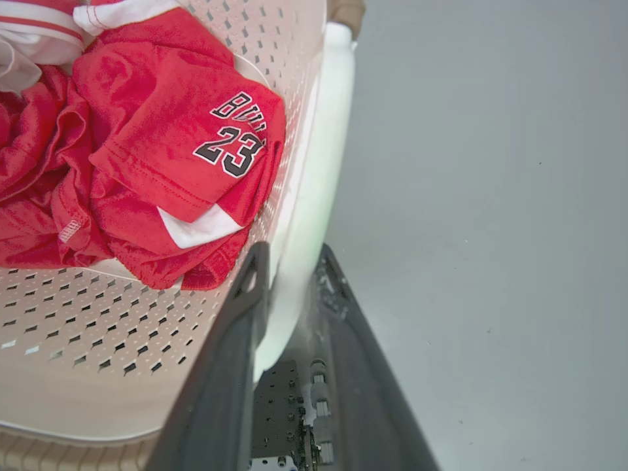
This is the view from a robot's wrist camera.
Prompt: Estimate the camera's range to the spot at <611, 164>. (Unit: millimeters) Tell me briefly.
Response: The spot at <611, 164> is at a depth of 391 mm.

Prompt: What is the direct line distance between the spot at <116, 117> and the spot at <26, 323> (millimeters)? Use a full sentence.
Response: As the crow flies, the spot at <116, 117> to the spot at <26, 323> is 139 mm.

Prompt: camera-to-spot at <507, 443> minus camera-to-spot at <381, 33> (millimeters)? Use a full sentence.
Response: The additional distance from the camera to the spot at <507, 443>, beyond the spot at <381, 33>, is 85 mm.

